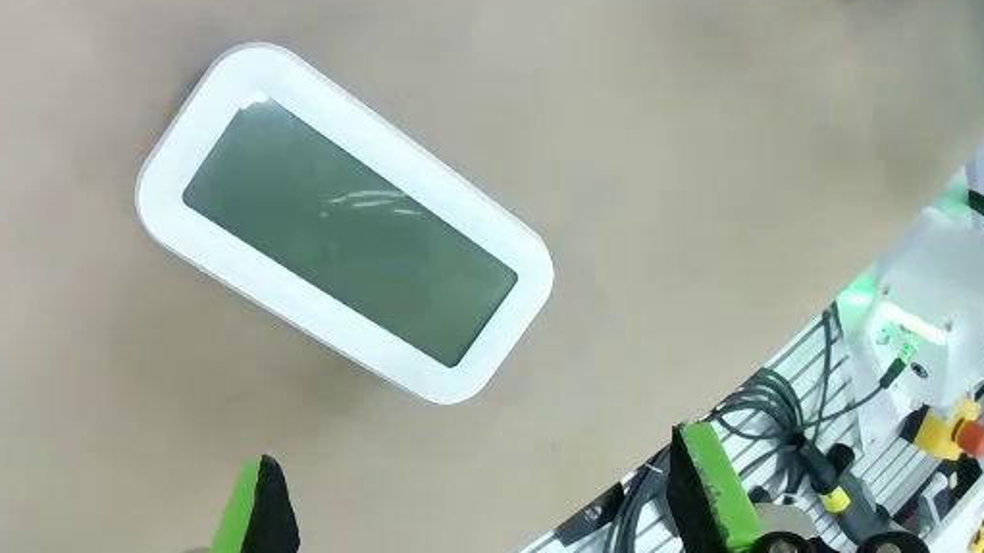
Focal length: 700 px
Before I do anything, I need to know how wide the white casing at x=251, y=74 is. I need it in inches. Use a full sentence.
In reality, the white casing at x=251, y=74 is 2.7 inches wide.
